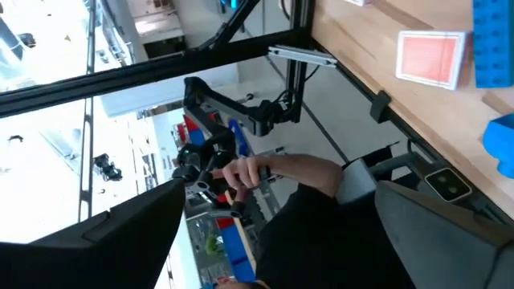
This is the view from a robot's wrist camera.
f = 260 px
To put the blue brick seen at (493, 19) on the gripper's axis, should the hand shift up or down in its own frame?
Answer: Up.
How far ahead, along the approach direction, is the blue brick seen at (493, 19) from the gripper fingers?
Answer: 19.7 centimetres.
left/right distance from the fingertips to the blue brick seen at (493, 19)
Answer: Right: 22.9 centimetres.
